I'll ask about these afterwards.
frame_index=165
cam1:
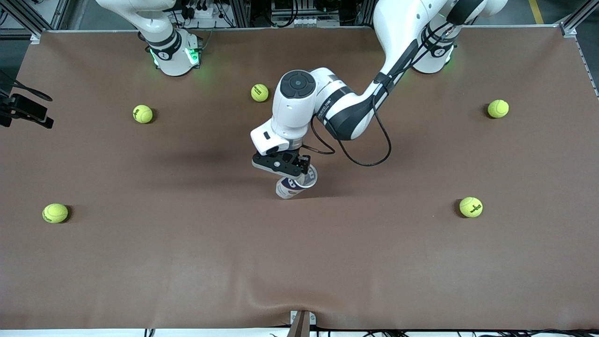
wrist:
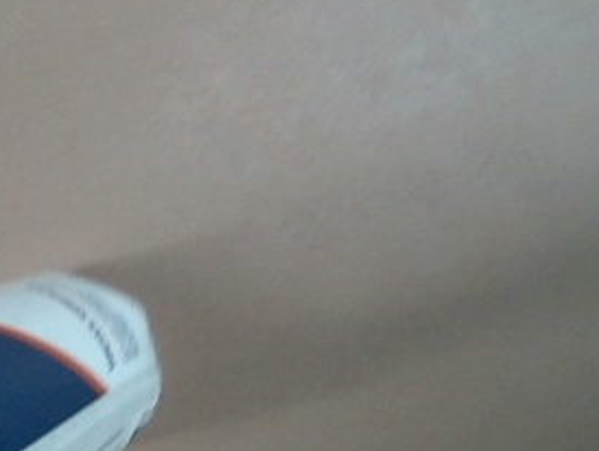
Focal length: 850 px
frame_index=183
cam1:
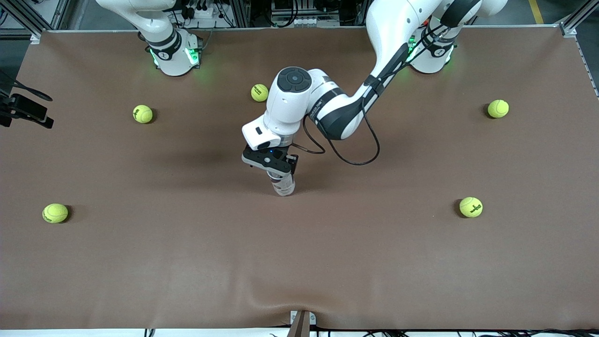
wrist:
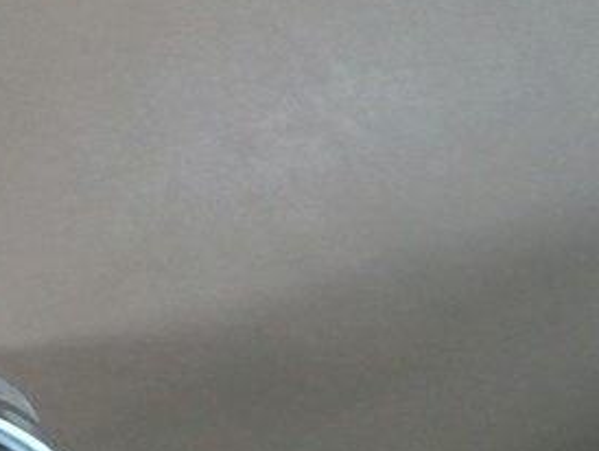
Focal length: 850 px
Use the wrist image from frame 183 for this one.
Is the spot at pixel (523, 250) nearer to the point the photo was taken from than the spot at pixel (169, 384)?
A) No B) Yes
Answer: A
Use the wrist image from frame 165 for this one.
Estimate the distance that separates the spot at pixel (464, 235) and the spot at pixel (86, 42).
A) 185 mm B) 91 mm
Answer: A
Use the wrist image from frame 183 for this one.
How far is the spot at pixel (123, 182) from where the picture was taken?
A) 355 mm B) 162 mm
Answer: A
